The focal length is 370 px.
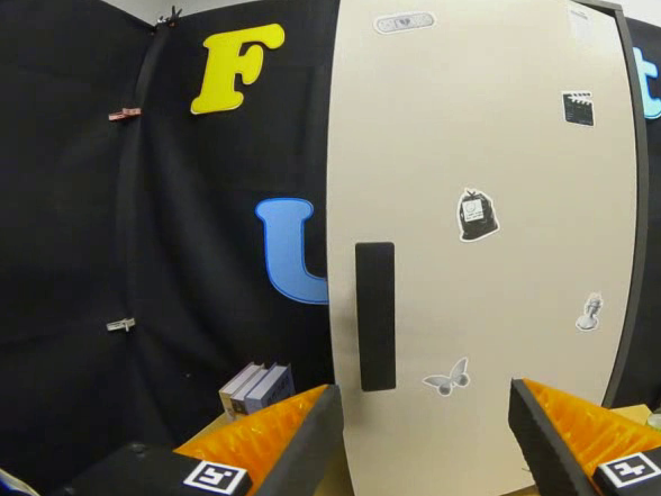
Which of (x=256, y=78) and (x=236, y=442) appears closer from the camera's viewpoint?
(x=236, y=442)

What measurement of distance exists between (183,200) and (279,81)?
17.70 inches

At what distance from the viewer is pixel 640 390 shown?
833mm

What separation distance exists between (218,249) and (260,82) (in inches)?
20.89

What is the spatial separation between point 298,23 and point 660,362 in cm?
169.7

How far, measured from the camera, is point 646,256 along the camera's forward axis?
0.78 m

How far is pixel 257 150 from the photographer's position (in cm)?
94.4

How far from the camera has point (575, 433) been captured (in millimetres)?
85

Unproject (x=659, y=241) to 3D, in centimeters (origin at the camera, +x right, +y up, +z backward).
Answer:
(94.4, 1.1, -76.0)

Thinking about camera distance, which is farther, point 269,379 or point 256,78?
point 256,78

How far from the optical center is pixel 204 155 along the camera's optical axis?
0.98 m

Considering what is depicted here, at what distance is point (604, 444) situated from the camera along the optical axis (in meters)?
0.07

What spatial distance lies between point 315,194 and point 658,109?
1065mm

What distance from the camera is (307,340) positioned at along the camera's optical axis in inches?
38.08

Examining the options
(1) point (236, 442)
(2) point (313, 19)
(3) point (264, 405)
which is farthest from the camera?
(2) point (313, 19)

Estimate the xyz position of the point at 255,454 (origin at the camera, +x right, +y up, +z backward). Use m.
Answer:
(-0.028, -0.074, -0.099)

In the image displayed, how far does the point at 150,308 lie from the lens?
1030 millimetres
